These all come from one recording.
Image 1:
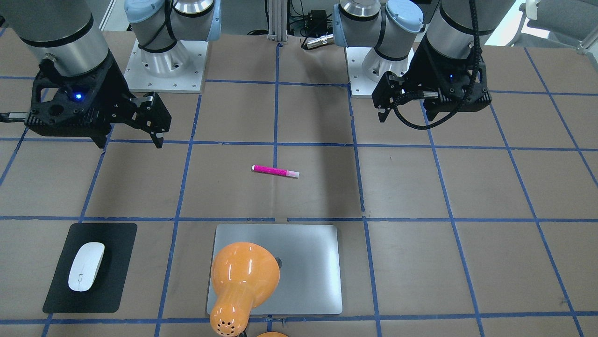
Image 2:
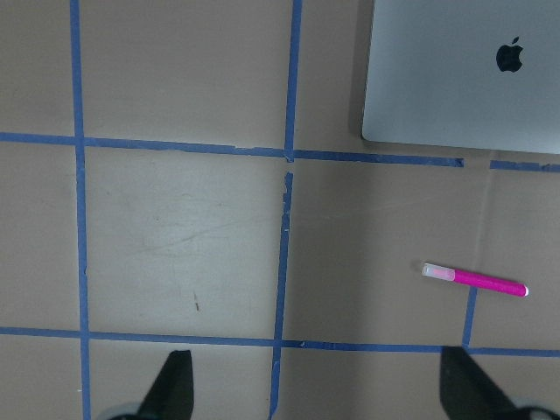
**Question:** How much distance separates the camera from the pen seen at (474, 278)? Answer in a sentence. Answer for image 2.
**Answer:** I'd say 48.6 cm.

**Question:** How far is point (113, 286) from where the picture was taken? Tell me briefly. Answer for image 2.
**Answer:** About 48.6 cm from the camera.

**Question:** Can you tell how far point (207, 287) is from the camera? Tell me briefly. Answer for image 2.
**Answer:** Close to 49.0 cm.

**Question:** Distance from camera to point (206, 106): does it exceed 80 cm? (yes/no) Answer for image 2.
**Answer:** No.

